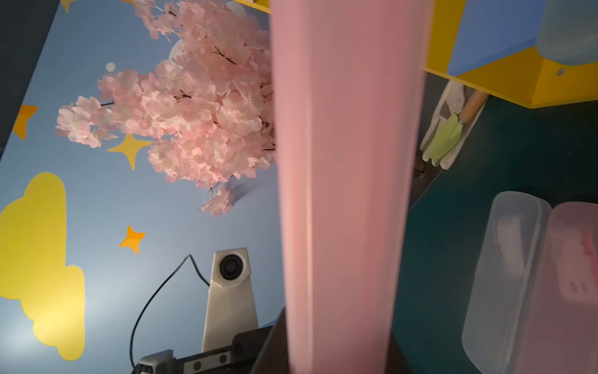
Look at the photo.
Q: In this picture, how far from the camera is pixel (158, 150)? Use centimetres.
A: Roughly 56.3cm.
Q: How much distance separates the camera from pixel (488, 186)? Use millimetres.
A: Depth: 401mm.
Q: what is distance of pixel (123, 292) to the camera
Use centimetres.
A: It's about 68.6cm away.
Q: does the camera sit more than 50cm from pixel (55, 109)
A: Yes
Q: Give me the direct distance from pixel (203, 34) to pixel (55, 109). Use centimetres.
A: 46.1cm or so.
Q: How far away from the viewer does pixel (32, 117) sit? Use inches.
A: 26.3in from the camera.
